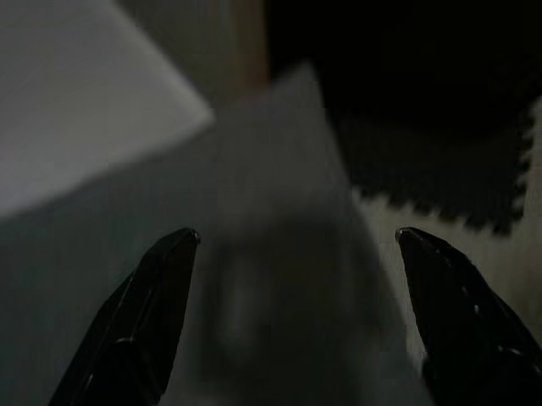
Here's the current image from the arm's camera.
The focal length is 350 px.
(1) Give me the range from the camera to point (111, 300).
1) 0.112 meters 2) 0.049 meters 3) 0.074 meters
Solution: 3
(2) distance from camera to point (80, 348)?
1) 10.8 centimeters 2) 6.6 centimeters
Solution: 2
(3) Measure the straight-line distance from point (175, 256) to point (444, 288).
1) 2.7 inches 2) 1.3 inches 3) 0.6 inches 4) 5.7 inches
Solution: 1
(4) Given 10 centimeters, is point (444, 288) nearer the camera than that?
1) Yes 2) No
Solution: 1
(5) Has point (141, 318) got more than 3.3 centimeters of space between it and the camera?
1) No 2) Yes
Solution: 2
